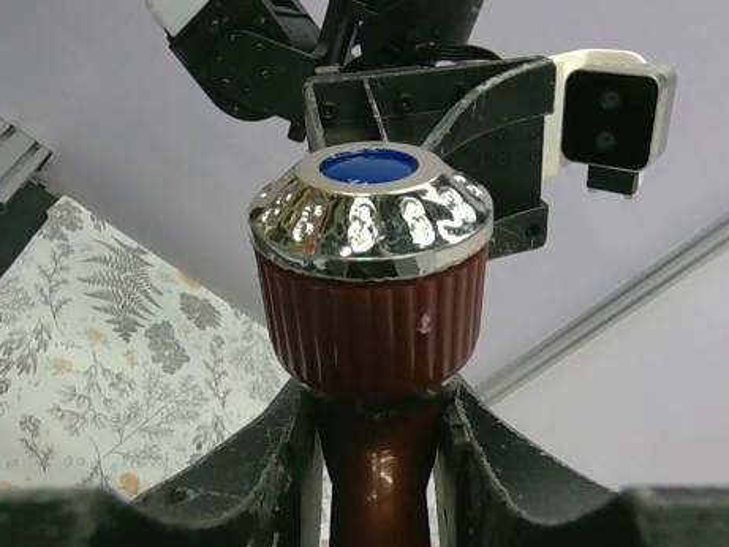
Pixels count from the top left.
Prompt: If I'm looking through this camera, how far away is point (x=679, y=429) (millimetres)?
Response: 749 millimetres.

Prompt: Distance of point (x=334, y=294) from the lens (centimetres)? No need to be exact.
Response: 8 centimetres.

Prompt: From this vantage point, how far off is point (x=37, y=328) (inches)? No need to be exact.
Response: 24 inches.

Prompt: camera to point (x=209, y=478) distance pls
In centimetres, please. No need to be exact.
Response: 8 centimetres.

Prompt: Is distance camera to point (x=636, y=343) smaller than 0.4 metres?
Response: Nope.

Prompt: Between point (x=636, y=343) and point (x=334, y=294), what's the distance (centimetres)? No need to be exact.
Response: 89 centimetres.

